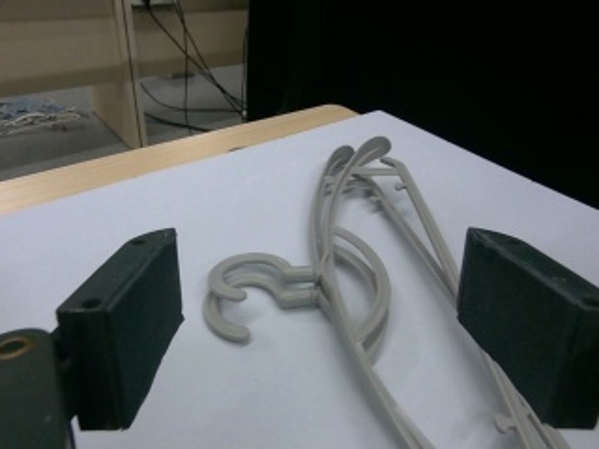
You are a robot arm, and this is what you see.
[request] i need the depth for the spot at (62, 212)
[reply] 36.7cm.
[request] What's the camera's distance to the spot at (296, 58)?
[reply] 143.3cm.
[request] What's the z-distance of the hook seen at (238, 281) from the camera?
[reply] 32.0cm.
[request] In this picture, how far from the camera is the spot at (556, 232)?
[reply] 42.7cm.
